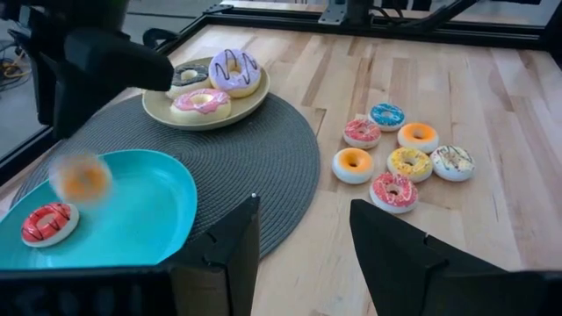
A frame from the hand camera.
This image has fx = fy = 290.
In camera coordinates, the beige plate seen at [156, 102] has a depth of 44.3cm.
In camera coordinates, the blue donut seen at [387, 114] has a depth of 39.2cm.
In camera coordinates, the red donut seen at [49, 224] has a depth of 28.0cm.
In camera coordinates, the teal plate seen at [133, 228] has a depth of 29.7cm.
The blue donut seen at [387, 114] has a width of 4.6cm.
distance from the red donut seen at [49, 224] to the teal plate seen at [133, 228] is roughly 7.8cm
